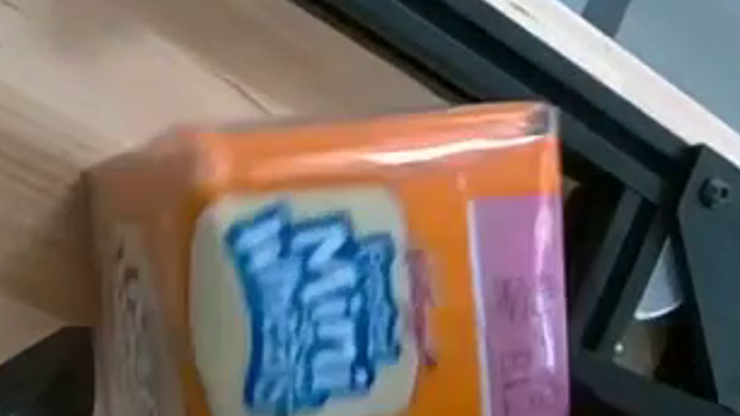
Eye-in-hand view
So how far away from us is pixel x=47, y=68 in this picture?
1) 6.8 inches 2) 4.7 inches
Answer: 1) 6.8 inches
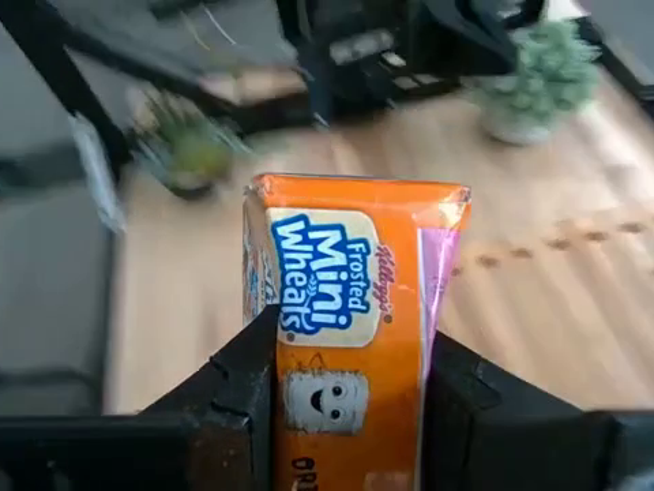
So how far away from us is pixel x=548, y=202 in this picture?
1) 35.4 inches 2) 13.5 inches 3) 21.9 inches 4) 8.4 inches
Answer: 3) 21.9 inches
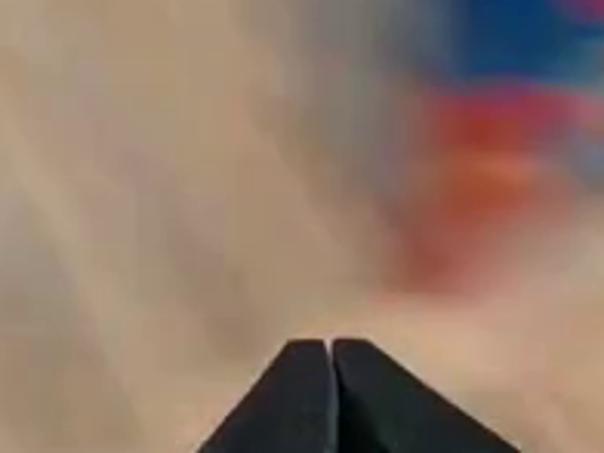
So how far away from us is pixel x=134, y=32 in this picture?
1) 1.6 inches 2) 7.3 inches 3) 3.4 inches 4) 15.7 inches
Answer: 2) 7.3 inches
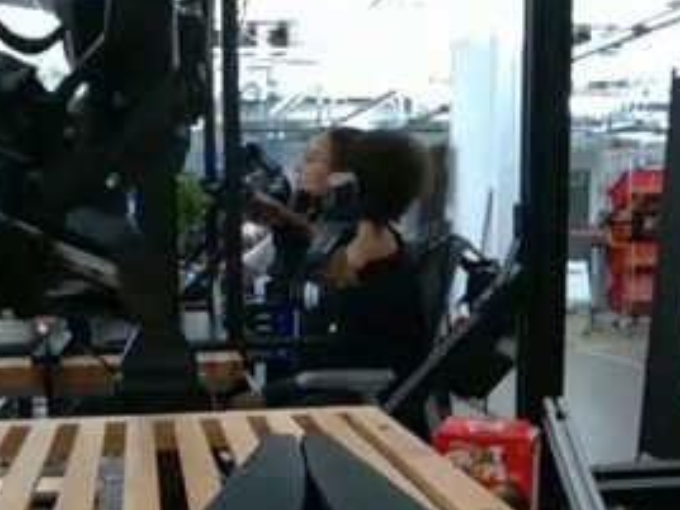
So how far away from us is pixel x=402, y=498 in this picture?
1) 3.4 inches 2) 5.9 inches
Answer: 1) 3.4 inches
